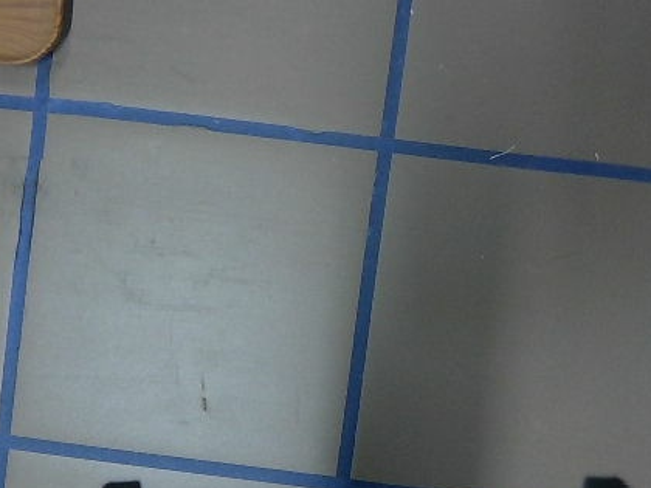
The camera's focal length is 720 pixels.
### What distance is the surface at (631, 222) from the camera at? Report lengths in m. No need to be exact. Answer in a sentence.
Judging by eye, the surface at (631, 222) is 0.50 meters from the camera.

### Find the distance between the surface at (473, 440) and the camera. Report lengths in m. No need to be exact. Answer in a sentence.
The surface at (473, 440) lies at roughly 0.51 meters from the camera.

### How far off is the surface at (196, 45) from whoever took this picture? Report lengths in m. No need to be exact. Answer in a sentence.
The range from the camera to the surface at (196, 45) is 0.49 meters.

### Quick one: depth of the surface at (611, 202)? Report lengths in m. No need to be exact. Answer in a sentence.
Relative to the camera, the surface at (611, 202) sits at a depth of 0.50 meters.

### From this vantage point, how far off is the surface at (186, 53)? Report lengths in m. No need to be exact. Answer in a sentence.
The camera's distance to the surface at (186, 53) comes out to 0.49 meters.

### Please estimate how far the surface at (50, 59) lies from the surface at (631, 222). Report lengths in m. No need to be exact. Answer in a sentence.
Measured point to point, the surface at (50, 59) and the surface at (631, 222) are 0.42 meters apart.

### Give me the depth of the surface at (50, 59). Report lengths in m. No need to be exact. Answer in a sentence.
In camera coordinates, the surface at (50, 59) has a depth of 0.49 meters.

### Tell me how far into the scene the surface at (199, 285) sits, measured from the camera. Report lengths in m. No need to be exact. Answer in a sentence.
From where the picture was taken, the surface at (199, 285) is about 0.50 meters away.

